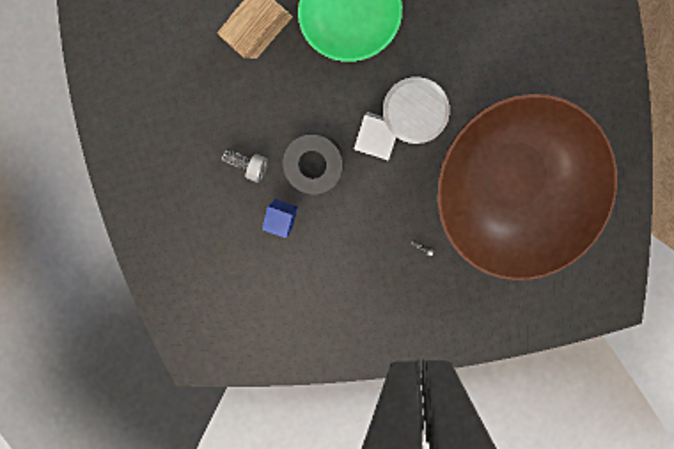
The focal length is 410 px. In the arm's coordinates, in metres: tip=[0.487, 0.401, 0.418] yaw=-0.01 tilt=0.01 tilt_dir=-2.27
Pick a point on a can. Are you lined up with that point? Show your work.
Can: pixel (415, 110)
Spot straight below the gripper: (402, 143)
Gap right in the image ≈ 0.009 m
Gap up in the image ≈ 0.048 m
Image right, in the arm's axes = (cos(yaw), sin(yaw)) = (cos(-0.01), sin(-0.01)) = (1.000, -0.010)
Image up, in the arm's axes = (-sin(yaw), cos(yaw)) = (0.010, 1.000)
Move = gap right × image right + gap up × image up = 0.009 × (1.000, -0.010) + 0.048 × (0.010, 1.000) = (0.009, 0.048) m
New position = tip + move = (0.487, 0.401) + (0.009, 0.048) = (0.496, 0.449) m
Distance to move = √(0.009² + 0.048²) = 0.049 m
Lined up (within 0.02 m)? 0.049 ≥ 0.02, so no
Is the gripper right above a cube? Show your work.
Cube: pixel (375, 137)
Spot straight below the gripper: (402, 143)
Gap right in the image ≈ -0.029 m
Gap up in the image ≈ 0.013 m
Image right, in the arm's axes = (cos(yaw), sin(yaw)) = (cos(-0.01), sin(-0.01)) = (1.000, -0.010)
Image up, in the arm's axes = (-sin(yaw), cos(yaw)) = (0.010, 1.000)
Move = gap right × image right + gap up × image up = -0.029 × (1.000, -0.010) + 0.013 × (0.010, 1.000) = (-0.029, 0.013) m
New position = tip + move = (0.487, 0.401) + (-0.029, 0.013) = (0.458, 0.414) m
Distance to move = √((-0.029)² + 0.013²) = 0.032 m
Lined up (within 0.02 m)? 0.032 ≥ 0.02, so no
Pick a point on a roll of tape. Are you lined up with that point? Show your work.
Roll of tape: pixel (302, 174)
Spot straight below the gripper: (402, 143)
Gap right in the image ≈ -0.112 m
Gap up in the image ≈ -0.031 m
Image right, in the arm's axes = (cos(yaw), sin(yaw)) = (cos(-0.01), sin(-0.01)) = (1.000, -0.010)
Image up, in the arm's axes = (-sin(yaw), cos(yaw)) = (0.010, 1.000)
Move = gap right × image right + gap up × image up = -0.112 × (1.000, -0.010) + (-0.031) × (0.010, 1.000) = (-0.112, -0.030) m
New position = tip + move = (0.487, 0.401) + (-0.112, -0.030) = (0.375, 0.371) m
Distance to move = √((-0.112)² + (-0.030)²) = 0.116 m
Lined up (within 0.02 m)? 0.116 ≥ 0.02, so no
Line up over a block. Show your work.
Block: pixel (254, 23)
Spot straight below the gripper: (402, 143)
Gap right in the image ≈ -0.150 m
Gap up in the image ≈ 0.136 m
Image right, in the arm's axes = (cos(yaw), sin(yaw)) = (cos(-0.01), sin(-0.01)) = (1.000, -0.010)
Image up, in the arm's axes = (-sin(yaw), cos(yaw)) = (0.010, 1.000)
Move = gap right × image right + gap up × image up = -0.150 × (1.000, -0.010) + 0.136 × (0.010, 1.000) = (-0.149, 0.138) m
New position = tip + move = (0.487, 0.401) + (-0.149, 0.138) = (0.338, 0.539) m
Distance to move = √((-0.149)² + 0.138²) = 0.203 m
Lined up to begin with (within 0.02 m)? 0.203 ≥ 0.02, so no
